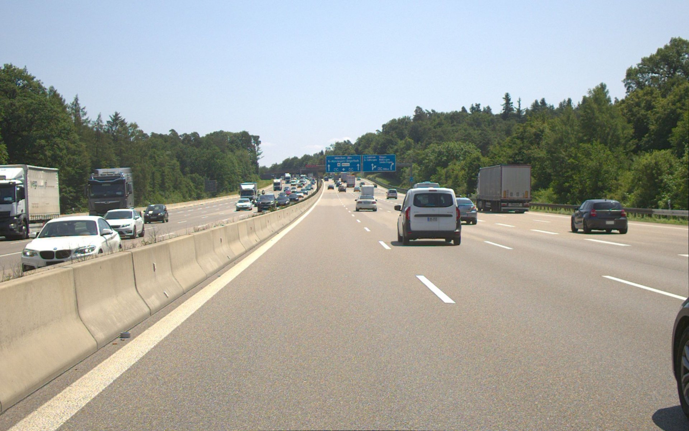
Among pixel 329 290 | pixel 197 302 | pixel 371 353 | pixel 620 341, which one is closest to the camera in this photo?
pixel 371 353

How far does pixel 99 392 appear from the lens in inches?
375

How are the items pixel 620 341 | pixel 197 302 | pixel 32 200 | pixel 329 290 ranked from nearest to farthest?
pixel 620 341 → pixel 197 302 → pixel 329 290 → pixel 32 200

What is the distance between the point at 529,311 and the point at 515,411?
7.71 meters

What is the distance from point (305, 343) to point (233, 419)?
434 cm

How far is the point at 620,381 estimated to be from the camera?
33.3ft

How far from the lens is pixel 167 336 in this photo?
527 inches

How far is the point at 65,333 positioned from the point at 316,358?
2.32 meters

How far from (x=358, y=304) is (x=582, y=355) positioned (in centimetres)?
579

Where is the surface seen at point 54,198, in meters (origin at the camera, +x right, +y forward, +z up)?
(-16.57, 70.89, 0.75)

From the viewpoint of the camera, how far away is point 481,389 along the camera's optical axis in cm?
975

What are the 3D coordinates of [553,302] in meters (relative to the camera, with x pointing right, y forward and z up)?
(3.03, 17.67, -1.30)

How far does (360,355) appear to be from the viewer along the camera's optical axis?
11824 millimetres

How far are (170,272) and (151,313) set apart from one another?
2.97 metres

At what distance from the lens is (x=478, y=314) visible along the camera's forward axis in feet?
51.9

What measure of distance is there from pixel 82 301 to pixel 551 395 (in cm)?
469

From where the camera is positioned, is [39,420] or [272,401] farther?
[272,401]

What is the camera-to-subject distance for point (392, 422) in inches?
327

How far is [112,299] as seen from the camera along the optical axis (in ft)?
43.8

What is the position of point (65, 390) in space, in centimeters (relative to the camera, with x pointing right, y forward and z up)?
(-216, 960, -139)

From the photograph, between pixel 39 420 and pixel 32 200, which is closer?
pixel 39 420

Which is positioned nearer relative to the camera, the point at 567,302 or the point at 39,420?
the point at 39,420

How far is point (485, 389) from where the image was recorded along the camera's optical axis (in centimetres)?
975
